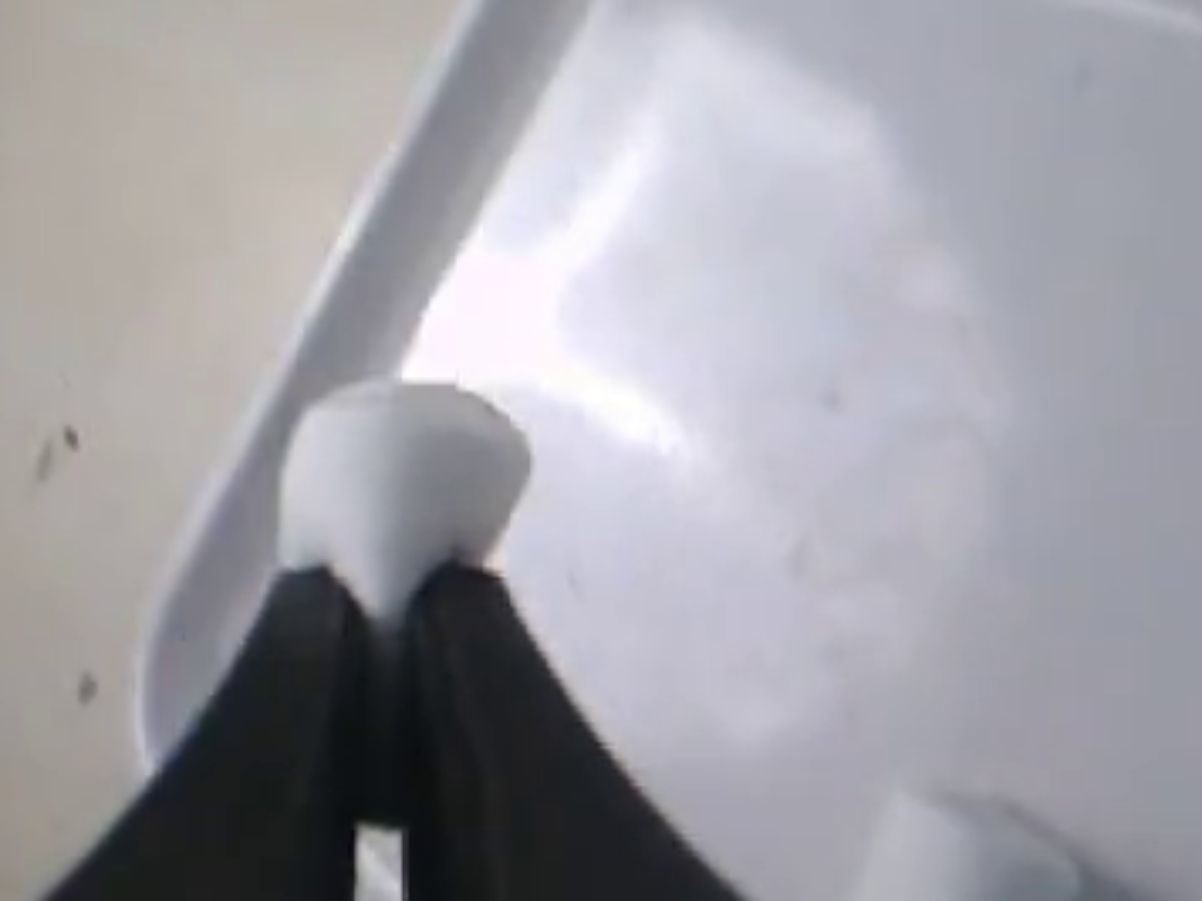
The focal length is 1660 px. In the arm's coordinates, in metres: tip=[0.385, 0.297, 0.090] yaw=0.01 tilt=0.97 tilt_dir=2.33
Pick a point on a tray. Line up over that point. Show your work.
Tray: at (1082, 322)
Spot straight below the gripper: (1002, 718)
Gap right in the image ≈ 0.013 m
Gap up in the image ≈ 0.045 m
Image right, in the arm's axes = (cos(yaw), sin(yaw)) = (cos(0.01), sin(0.01)) = (1.000, 0.010)
Image up, in the arm's axes = (-sin(yaw), cos(yaw)) = (-0.010, 1.000)
Move = gap right * image right + gap up * image up = 0.013 * (1.000, 0.010) + 0.045 * (-0.010, 1.000) = (0.013, 0.045) m
Goal = tip + move = (0.385, 0.297) + (0.013, 0.045) = (0.398, 0.342) m
Length of the move = sqrt(0.013^2 + 0.045^2) = 0.047 m
Lined up to begin with (within 0.02 m)? 0.047 >= 0.02, so no
